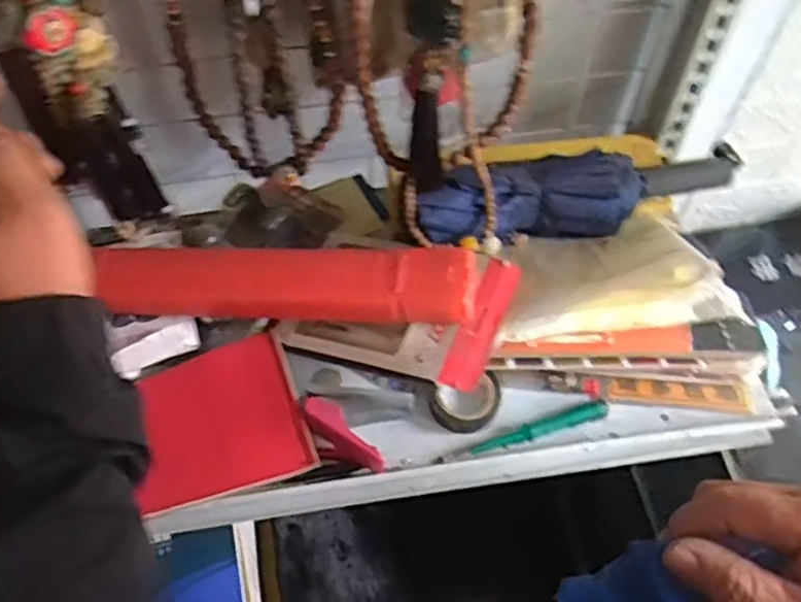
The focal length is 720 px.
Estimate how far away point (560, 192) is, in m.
0.643
